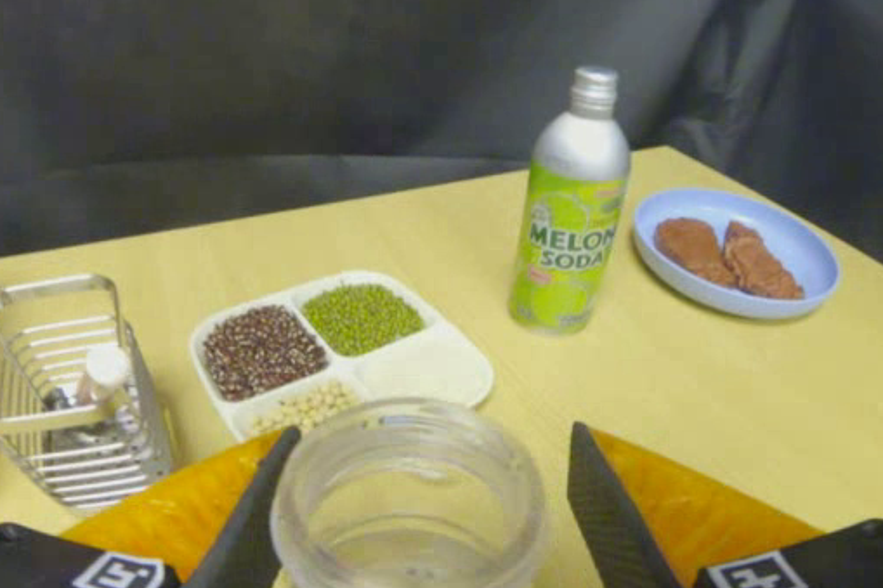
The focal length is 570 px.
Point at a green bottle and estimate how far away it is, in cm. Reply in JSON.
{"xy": [582, 153], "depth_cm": 30.1}
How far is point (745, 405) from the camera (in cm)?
31.4
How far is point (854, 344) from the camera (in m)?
0.361
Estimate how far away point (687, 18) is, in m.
0.732
